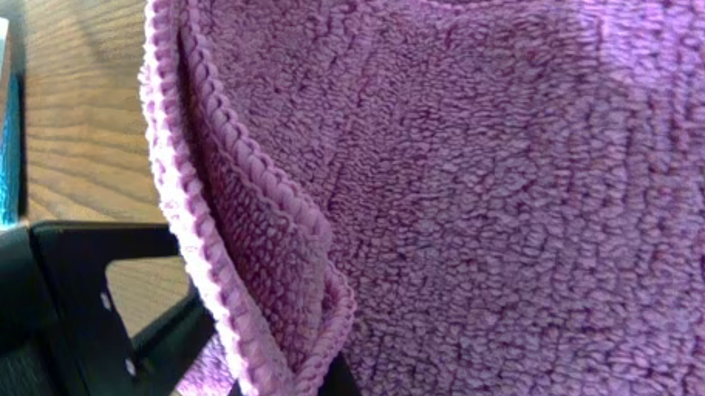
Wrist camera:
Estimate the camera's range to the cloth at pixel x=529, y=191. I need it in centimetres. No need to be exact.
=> In this image, the depth of the cloth at pixel x=529, y=191 is roughly 13 centimetres.
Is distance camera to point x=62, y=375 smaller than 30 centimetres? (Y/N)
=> Y.
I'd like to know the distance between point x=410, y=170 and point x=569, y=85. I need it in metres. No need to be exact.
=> A string stretched from point x=410, y=170 to point x=569, y=85 would measure 0.05 metres.
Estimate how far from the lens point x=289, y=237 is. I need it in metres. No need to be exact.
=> Seen from the camera, point x=289, y=237 lies at a depth of 0.08 metres.
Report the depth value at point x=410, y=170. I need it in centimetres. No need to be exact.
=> Measured from the camera, point x=410, y=170 is 15 centimetres away.
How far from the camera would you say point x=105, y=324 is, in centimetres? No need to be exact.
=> The camera sees point x=105, y=324 at a depth of 14 centimetres.
